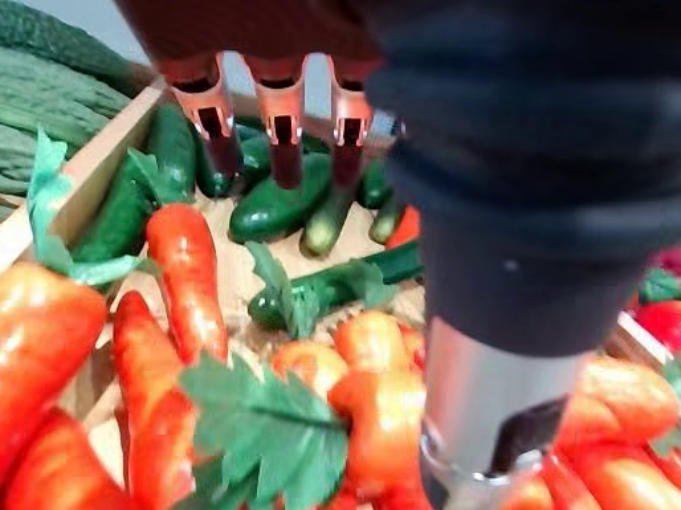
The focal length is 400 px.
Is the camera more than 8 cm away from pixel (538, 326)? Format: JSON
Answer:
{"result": false}
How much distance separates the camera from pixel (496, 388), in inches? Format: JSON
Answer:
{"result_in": 3.1}
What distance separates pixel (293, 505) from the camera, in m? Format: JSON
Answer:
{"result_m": 0.152}
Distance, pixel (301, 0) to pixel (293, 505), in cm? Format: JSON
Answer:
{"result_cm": 16.6}
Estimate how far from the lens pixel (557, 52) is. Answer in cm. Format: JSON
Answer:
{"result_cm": 4.2}
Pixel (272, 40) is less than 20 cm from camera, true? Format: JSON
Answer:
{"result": true}
